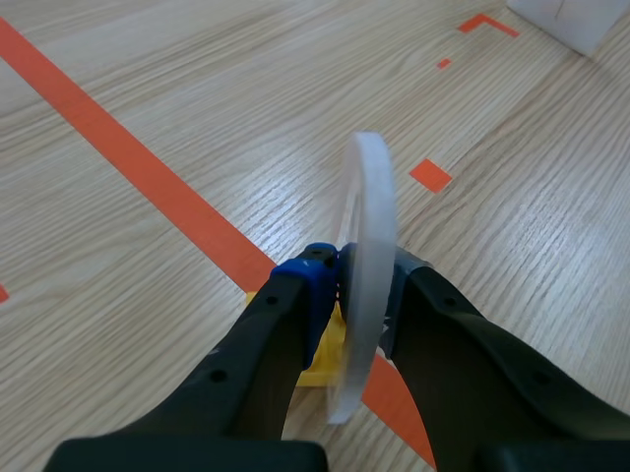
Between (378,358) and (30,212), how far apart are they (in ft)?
0.583

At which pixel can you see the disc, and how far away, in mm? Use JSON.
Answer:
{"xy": [369, 211], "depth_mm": 106}

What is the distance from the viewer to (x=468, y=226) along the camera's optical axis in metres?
0.211

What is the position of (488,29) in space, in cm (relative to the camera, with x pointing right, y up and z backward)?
(14.7, 18.6, -33.2)

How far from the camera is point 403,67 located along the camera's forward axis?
28.5 centimetres

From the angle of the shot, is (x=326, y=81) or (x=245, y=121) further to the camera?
(x=326, y=81)

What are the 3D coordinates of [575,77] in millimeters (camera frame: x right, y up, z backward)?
(206, 133, -307)

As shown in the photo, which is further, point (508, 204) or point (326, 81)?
point (326, 81)

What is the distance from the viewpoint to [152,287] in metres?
0.172

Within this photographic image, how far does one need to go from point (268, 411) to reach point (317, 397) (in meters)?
0.066

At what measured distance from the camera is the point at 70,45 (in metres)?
0.253

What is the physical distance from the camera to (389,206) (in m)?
0.107

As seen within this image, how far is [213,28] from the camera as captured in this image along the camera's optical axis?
28.3cm

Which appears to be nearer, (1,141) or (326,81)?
(1,141)

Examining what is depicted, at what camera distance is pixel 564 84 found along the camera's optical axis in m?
0.299

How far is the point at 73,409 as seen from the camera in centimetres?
14.3

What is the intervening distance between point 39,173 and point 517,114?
0.977ft

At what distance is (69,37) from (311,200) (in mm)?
206
